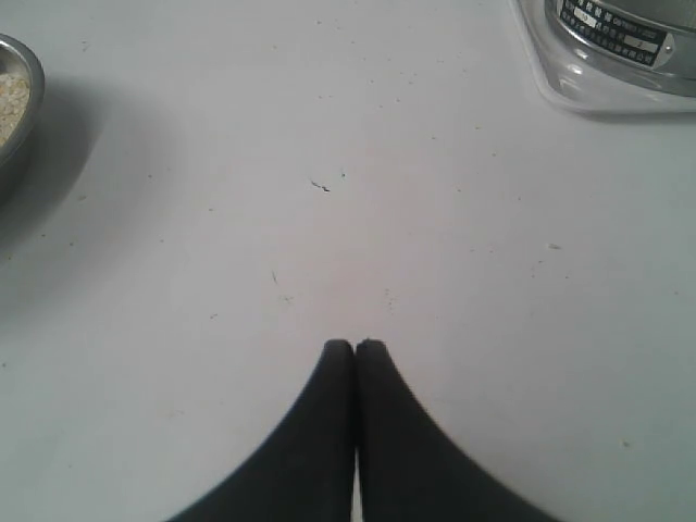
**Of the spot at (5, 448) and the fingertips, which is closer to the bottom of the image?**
The spot at (5, 448) is nearer the bottom of the image than the fingertips.

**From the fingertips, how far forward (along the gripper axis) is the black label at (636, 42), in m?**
I'd say 0.265 m.

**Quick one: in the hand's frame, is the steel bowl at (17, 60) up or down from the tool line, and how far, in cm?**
The up/down move of the end effector in its own frame that lines it up with the steel bowl at (17, 60) is 5.6 cm up.

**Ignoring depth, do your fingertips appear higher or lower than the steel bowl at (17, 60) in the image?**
The fingertips are lower in the image.

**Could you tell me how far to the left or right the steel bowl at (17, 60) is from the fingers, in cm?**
Around 21.9 cm to the left.

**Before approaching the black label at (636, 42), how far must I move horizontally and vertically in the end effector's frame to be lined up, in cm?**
Go 18.3 cm to the right and 6.7 cm up.

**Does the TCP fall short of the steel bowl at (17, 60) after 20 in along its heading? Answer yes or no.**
No.

